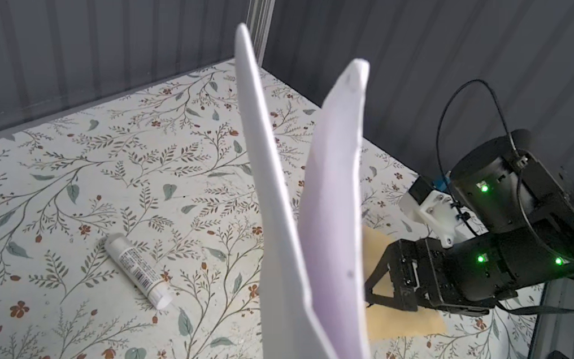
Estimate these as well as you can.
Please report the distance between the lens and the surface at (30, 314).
Approximately 37.1 centimeters.
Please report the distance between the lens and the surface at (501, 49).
Approximately 60.4 centimeters.
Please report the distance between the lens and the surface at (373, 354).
Approximately 43.9 centimeters.
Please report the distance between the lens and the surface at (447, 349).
Approximately 47.0 centimeters.
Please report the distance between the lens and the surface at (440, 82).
Approximately 67.8 centimeters.
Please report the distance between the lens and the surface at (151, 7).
Approximately 64.5 centimeters.
